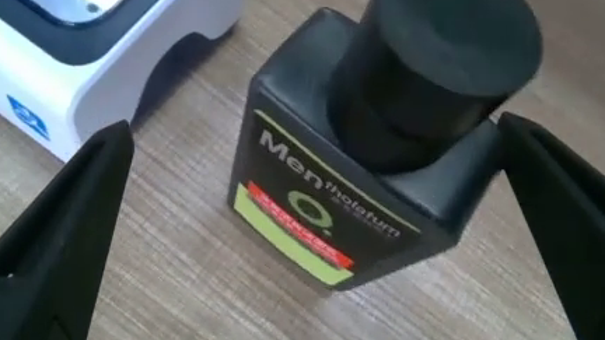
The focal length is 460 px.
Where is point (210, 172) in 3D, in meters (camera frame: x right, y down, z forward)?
(-0.042, 0.001, 0.207)

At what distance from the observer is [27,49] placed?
143 millimetres

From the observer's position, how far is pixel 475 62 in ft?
0.285

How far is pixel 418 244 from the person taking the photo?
5.02 inches

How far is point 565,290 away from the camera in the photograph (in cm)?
9.6

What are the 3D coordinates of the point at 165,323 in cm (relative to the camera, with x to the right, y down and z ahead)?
(-5.5, 6.2, 18.3)

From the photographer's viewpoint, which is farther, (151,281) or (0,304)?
(151,281)

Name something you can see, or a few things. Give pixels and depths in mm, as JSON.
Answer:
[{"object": "black pump bottle", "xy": [380, 172], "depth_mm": 115}]

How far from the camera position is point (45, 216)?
0.273ft

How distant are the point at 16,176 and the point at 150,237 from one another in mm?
62

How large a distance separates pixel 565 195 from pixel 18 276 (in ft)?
0.339

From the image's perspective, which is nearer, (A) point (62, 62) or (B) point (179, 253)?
(A) point (62, 62)

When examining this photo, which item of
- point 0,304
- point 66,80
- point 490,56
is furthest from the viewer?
point 66,80

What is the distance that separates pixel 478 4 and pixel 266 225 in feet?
0.392

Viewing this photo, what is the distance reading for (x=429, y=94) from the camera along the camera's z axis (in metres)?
0.086

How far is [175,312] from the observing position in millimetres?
185

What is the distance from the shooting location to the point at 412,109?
9.1 cm

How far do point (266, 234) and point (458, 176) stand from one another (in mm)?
95
